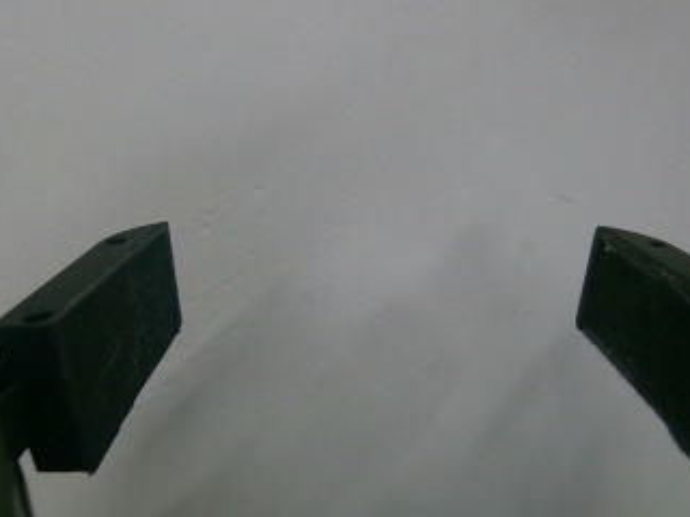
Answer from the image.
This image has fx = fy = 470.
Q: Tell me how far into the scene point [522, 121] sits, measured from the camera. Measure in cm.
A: Roughly 15.6 centimetres.
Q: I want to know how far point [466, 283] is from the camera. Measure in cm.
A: Roughly 13.5 centimetres.
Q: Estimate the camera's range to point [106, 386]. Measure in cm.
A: Roughly 7.5 centimetres.
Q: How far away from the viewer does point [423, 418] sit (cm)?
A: Roughly 12.2 centimetres.
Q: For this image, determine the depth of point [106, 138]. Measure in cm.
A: Roughly 14.7 centimetres.
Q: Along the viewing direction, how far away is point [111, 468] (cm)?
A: Roughly 11.6 centimetres.
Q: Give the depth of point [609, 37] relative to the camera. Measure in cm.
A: Roughly 17.2 centimetres.
